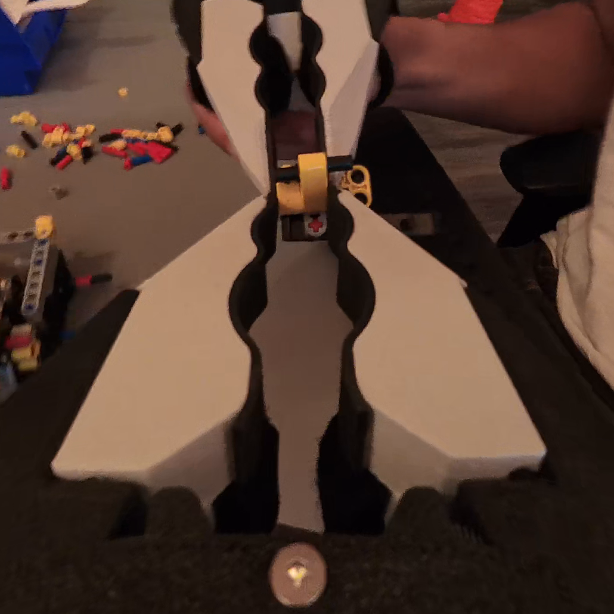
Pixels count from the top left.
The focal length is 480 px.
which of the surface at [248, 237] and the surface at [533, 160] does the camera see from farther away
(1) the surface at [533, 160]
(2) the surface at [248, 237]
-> 1
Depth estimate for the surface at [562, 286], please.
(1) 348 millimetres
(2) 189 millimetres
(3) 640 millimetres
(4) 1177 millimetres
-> 1
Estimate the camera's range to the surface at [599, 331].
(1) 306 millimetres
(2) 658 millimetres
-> 1
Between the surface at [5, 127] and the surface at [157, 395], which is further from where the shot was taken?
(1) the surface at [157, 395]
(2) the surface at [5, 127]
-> 2
